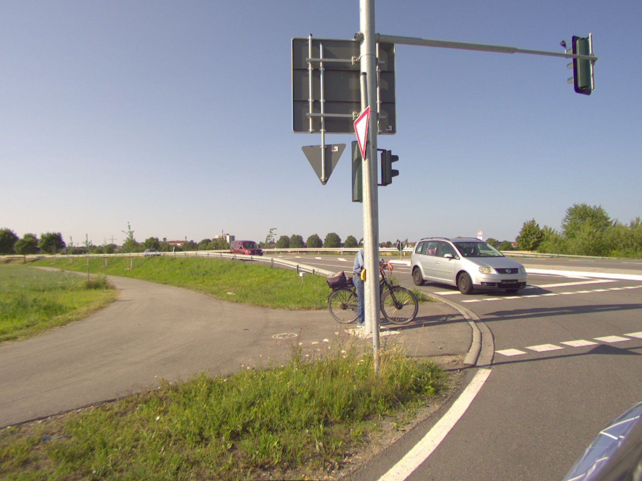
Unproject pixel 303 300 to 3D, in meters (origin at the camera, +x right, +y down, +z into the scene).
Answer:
(-0.54, 1.80, 12.39)

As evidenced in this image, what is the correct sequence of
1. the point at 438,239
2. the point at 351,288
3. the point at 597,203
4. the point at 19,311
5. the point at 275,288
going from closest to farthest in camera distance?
1. the point at 351,288
2. the point at 19,311
3. the point at 438,239
4. the point at 275,288
5. the point at 597,203

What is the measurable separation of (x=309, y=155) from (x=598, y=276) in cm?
1375

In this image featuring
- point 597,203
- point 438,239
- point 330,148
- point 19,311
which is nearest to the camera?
point 330,148

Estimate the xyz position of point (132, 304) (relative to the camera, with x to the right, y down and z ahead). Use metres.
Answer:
(-6.19, 2.01, 12.67)

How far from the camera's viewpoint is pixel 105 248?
6233 centimetres

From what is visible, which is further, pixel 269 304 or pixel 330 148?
pixel 269 304

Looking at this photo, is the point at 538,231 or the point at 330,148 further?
the point at 538,231

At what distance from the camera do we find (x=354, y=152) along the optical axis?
24.9 ft

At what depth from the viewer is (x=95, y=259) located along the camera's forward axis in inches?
2876

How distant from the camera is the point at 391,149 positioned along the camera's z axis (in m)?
7.29

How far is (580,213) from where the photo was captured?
243ft

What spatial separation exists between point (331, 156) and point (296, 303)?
19.9 feet

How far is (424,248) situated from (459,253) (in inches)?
84.2

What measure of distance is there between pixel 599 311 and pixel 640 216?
4901 cm

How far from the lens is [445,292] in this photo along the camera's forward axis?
12.1 meters

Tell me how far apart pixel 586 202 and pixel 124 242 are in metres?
77.4

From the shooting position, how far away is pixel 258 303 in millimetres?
11514

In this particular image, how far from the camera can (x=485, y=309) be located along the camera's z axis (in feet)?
29.5

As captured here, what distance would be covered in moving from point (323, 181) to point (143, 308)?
7398mm

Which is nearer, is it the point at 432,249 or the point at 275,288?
the point at 432,249

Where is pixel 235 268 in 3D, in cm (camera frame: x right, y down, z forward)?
(-591, 186, 2707)

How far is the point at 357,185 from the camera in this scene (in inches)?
295
